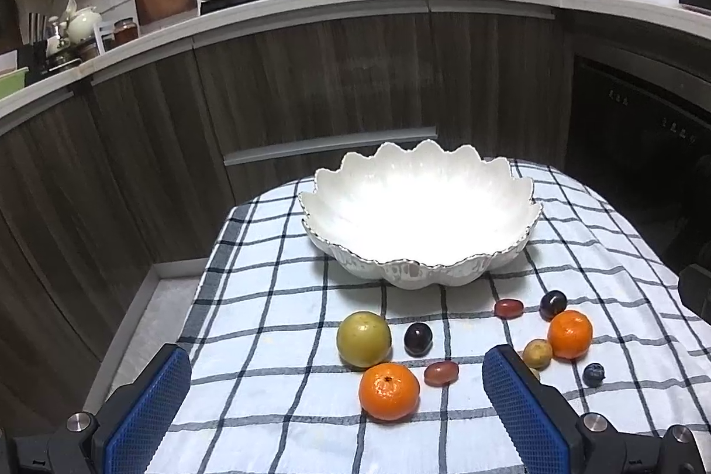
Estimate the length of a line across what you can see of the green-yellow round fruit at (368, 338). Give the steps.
Physical size ≈ 4.5 cm
Opposite edges: (337, 342), (391, 336)
Size in the image = √((391 - 337)² + (342 - 336)²) = 54 px
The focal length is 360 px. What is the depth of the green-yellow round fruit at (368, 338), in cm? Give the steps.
Depth = focal length × physical size / size in the image = 360 × 4.5 / 54 = 30.0 cm
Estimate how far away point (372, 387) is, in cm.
24.8
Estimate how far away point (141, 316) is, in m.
1.059
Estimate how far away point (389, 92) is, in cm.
83.7
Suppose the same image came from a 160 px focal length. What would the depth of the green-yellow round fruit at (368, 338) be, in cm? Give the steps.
Depth = focal length × physical size / size in the image = 160 × 4.5 / 54 = 13.3 cm
